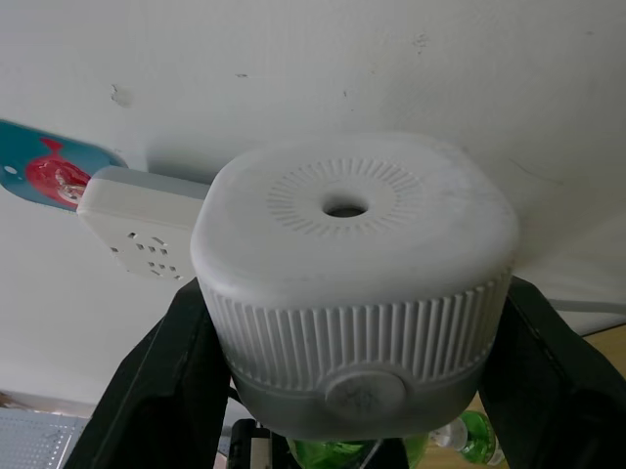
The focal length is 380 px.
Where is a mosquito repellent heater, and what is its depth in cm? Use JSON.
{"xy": [353, 254], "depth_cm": 6.2}
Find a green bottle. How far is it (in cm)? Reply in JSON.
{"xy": [483, 451], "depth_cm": 33.3}
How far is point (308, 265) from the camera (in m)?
0.061
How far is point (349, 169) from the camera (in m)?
0.082
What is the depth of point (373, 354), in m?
0.064
